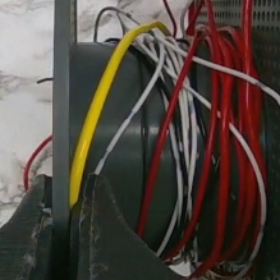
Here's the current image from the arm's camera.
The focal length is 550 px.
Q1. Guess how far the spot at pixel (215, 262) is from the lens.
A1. 0.166 meters

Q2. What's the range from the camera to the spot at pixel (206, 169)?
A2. 0.163 meters

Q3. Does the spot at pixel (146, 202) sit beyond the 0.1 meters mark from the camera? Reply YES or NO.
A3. YES

